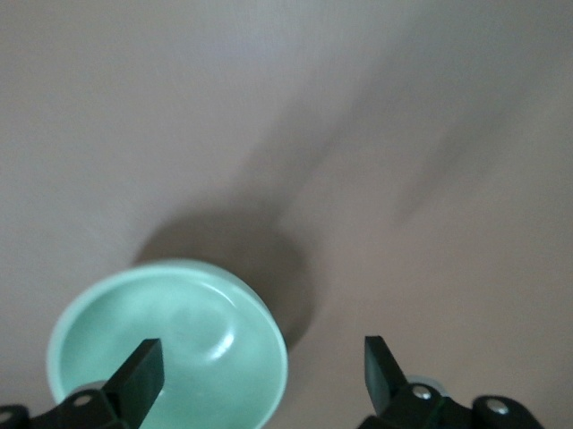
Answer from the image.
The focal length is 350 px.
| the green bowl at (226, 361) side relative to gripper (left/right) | Left |
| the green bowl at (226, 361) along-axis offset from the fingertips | 7.6 centimetres |
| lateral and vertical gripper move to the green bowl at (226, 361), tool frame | Left by 3.3 centimetres / down by 5.3 centimetres |
